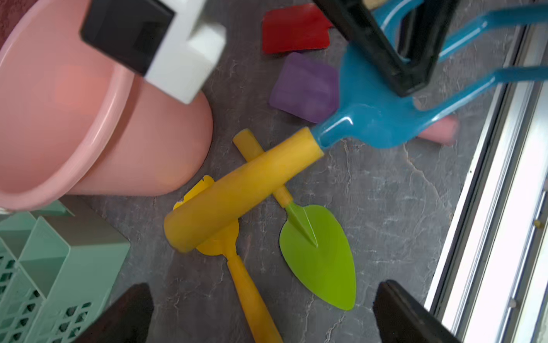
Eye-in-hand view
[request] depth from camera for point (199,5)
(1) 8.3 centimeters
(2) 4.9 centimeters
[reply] (1)
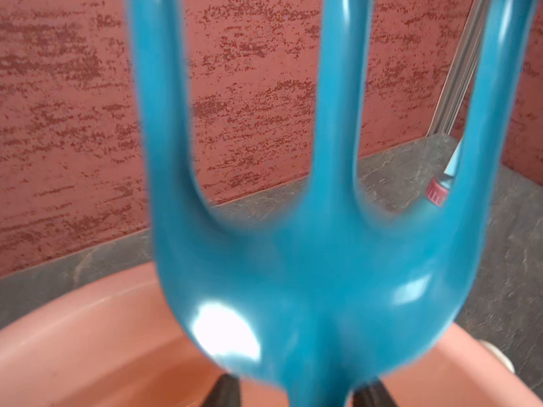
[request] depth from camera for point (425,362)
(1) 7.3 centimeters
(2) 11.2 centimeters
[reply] (2)
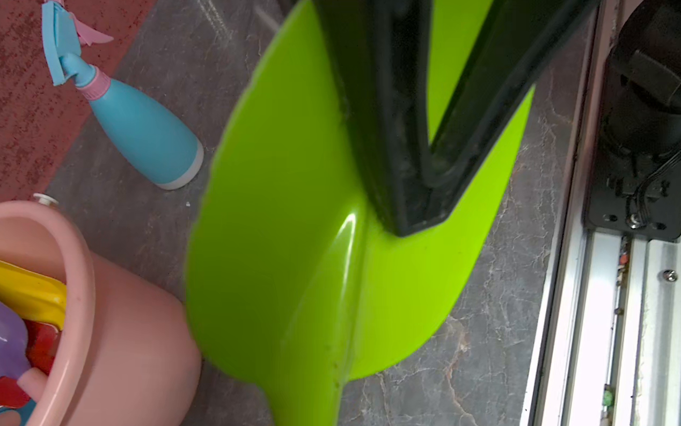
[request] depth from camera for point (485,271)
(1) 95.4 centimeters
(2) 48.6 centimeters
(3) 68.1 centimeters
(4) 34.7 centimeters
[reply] (4)
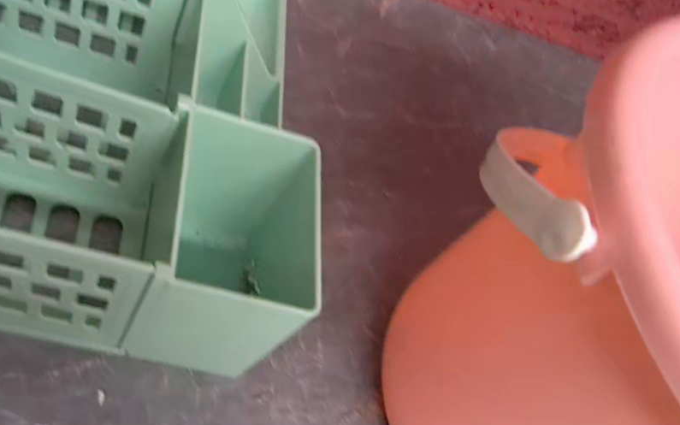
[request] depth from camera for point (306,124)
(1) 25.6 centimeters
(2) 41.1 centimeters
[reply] (2)
